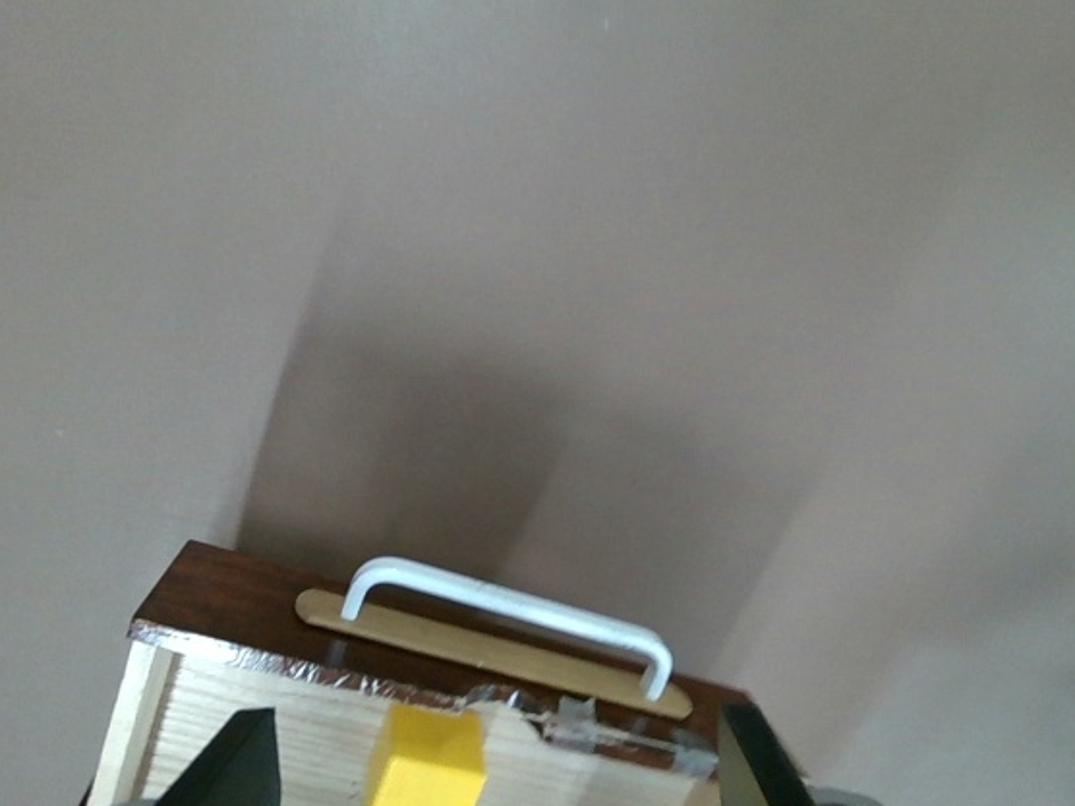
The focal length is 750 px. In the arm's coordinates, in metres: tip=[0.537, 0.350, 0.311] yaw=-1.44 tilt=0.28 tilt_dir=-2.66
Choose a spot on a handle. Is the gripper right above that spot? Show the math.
Handle: pixel (399, 571)
Going straight down, the gripper lands at: (474, 358)
Gap right in the image ≈ -0.038 m
Gap up in the image ≈ -0.060 m
Image right, in the arm's axes = (cos(yaw), sin(yaw)) = (cos(-1.44), sin(-1.44)) = (0.130, -0.991)
Image up, in the arm's axes = (-sin(yaw), cos(yaw)) = (0.991, 0.130)
Move = gap right * image right + gap up * image up = -0.038 * (0.130, -0.991) + (-0.060) * (0.991, 0.130) = (-0.064, 0.030) m
Goal = tip + move = (0.537, 0.350) + (-0.064, 0.030) = (0.473, 0.380) m
Length of the move = sqrt((-0.064)^2 + 0.030^2) = 0.071 m
Lined up (within 0.02 m)? 0.071 >= 0.02, so no
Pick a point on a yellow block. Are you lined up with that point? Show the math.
Yellow block: pixel (424, 774)
Going straight down, the gripper lands at: (474, 358)
Gap right in the image ≈ -0.033 m
Gap up in the image ≈ -0.155 m
Image right, in the arm's axes = (cos(yaw), sin(yaw)) = (cos(-1.44), sin(-1.44)) = (0.130, -0.991)
Image up, in the arm's axes = (-sin(yaw), cos(yaw)) = (0.991, 0.130)
Move = gap right * image right + gap up * image up = -0.033 * (0.130, -0.991) + (-0.155) * (0.991, 0.130) = (-0.158, 0.013) m
Goal = tip + move = (0.537, 0.350) + (-0.158, 0.013) = (0.379, 0.363) m
Length of the move = sqrt((-0.158)^2 + 0.013^2) = 0.159 m
Lined up (within 0.02 m)? 0.159 >= 0.02, so no
